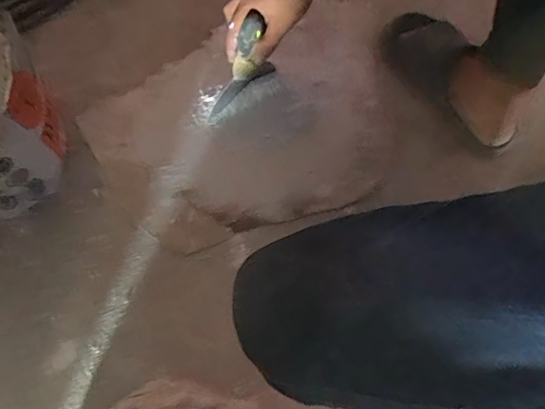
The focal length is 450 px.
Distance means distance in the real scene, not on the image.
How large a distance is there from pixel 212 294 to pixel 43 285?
9.67 inches

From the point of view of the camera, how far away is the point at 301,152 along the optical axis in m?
0.70

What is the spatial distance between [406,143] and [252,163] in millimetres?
251

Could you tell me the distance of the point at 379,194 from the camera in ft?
2.37

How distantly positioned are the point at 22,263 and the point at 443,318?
0.58 metres

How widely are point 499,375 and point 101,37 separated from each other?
80.6 centimetres

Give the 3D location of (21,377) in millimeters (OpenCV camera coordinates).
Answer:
(-342, 236, 591)

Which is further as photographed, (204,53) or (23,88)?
(204,53)

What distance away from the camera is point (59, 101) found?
2.323 ft

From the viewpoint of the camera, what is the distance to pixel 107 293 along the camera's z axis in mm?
634

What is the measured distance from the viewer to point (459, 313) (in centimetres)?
32.2

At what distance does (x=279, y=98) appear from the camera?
0.70 m

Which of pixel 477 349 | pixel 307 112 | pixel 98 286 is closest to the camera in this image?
pixel 477 349

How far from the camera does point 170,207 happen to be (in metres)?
0.67

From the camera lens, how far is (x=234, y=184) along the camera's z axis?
697mm

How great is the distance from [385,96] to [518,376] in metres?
0.52

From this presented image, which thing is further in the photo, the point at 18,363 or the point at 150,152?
the point at 150,152

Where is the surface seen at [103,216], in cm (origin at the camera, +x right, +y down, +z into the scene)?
(-25.8, 1.8, 67.6)

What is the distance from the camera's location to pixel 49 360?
599 mm

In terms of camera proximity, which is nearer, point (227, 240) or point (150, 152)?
point (227, 240)

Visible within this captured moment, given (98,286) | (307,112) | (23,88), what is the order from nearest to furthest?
1. (23,88)
2. (98,286)
3. (307,112)

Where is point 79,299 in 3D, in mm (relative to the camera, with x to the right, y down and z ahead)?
(-277, 136, 631)

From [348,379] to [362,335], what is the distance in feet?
0.12
